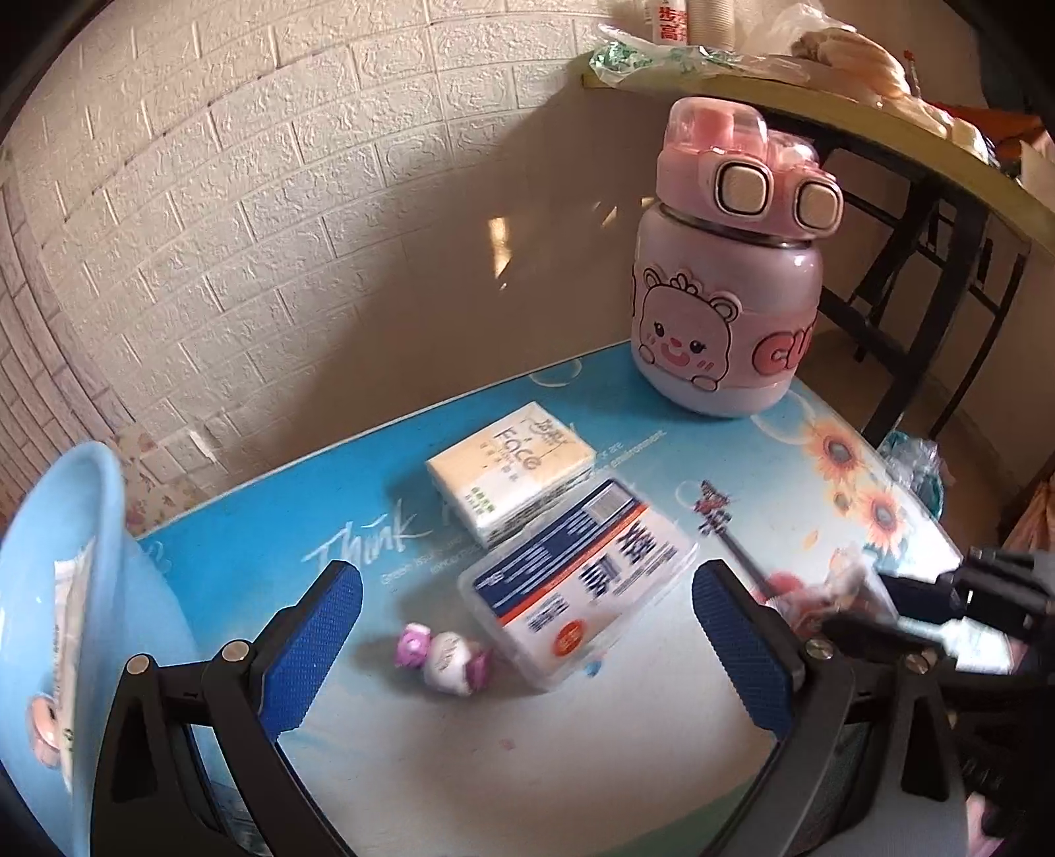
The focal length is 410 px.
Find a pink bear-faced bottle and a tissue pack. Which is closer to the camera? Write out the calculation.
Pink bear-faced bottle: at (726, 291), depth: about 14.9 cm
Tissue pack: at (512, 472), depth: about 17.0 cm
Depths: 14.9 < 17.0
Closer: pink bear-faced bottle
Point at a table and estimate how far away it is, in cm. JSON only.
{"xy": [264, 554], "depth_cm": 17.8}
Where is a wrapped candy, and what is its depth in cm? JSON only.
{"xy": [444, 658], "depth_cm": 12.4}
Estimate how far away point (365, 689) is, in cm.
13.2
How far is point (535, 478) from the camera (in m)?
0.168
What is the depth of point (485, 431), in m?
0.191
